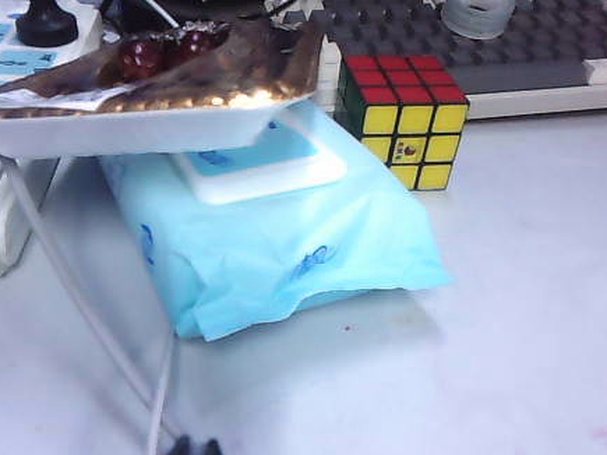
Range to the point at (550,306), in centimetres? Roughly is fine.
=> 30 cm
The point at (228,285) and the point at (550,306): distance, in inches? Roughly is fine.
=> 6 in
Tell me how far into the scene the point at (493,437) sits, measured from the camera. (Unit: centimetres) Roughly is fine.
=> 24 cm
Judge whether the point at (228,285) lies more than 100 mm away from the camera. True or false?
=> true
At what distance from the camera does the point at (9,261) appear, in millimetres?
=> 281 mm
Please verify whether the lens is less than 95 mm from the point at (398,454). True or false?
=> false
